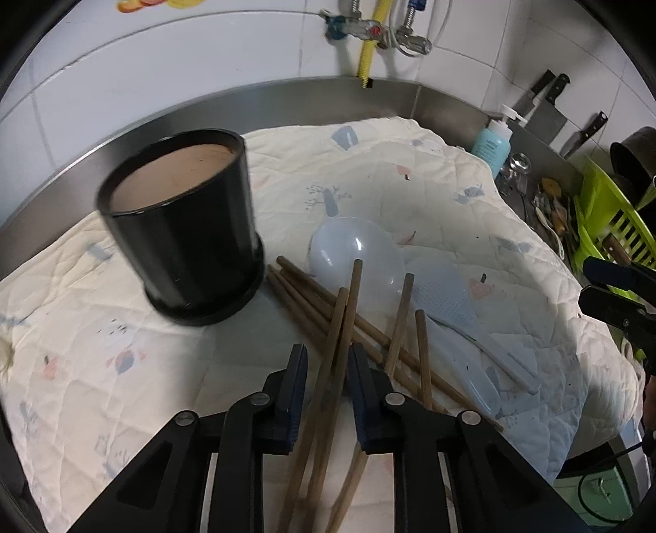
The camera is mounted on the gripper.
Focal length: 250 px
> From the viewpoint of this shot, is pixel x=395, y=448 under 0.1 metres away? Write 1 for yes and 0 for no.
1
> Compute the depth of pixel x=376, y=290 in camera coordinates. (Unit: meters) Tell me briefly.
0.204 metres or so.
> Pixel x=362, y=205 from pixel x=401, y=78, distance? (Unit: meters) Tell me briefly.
Straight line: 0.374 metres.
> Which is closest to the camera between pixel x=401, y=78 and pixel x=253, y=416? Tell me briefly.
Pixel x=253, y=416 is closer.
